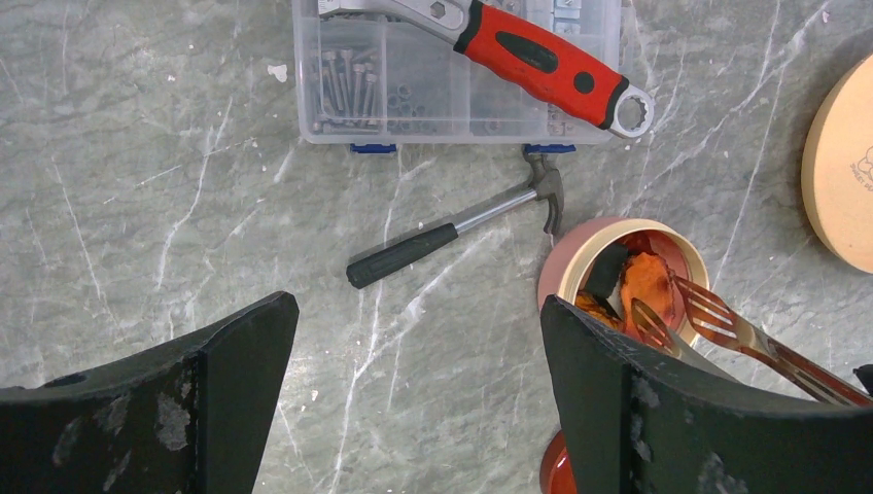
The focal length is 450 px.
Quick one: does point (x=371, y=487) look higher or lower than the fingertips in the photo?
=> Lower
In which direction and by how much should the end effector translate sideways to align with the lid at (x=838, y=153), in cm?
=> Right: 35.4 cm
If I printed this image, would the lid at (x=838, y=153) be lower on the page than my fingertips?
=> No
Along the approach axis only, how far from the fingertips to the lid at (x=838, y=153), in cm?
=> About 22.9 cm
